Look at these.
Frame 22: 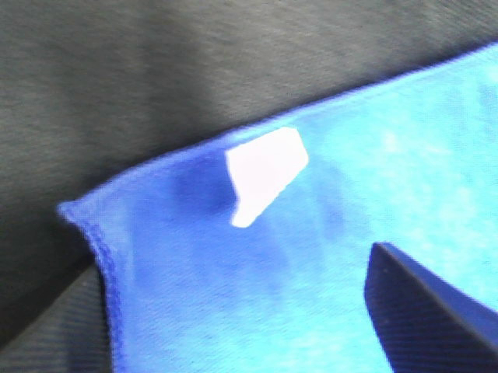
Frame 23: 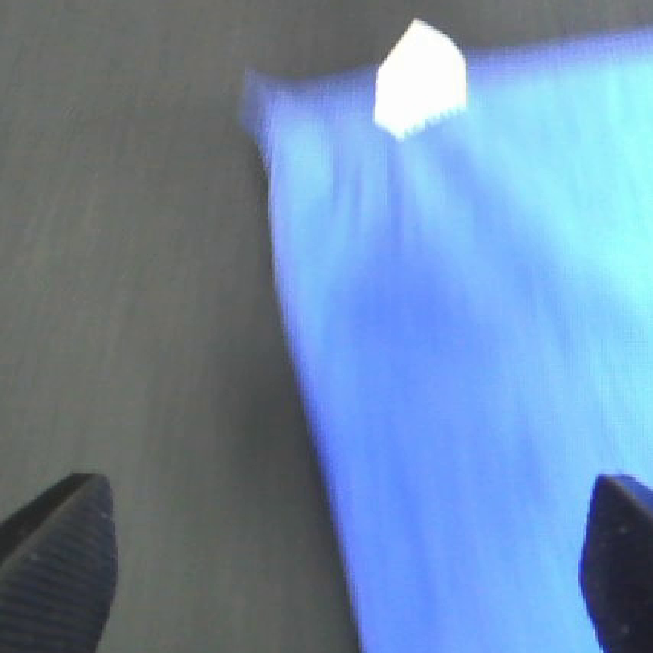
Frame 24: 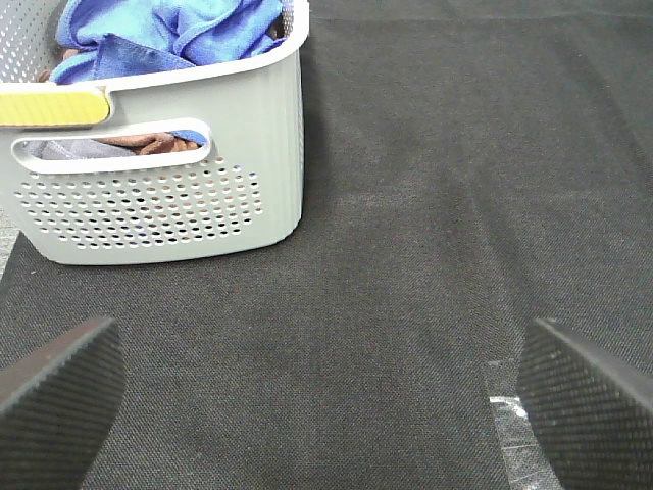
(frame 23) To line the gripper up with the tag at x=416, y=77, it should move 2.6 cm to the right and 6.1 cm up.
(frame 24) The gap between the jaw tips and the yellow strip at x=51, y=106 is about 24.3 cm.
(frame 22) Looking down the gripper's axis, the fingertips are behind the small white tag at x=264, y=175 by 2.4 cm.
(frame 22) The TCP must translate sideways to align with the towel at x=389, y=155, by 5.6 cm to the right.
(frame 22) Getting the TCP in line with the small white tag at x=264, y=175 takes 0.7 cm to the right and 2.3 cm up.
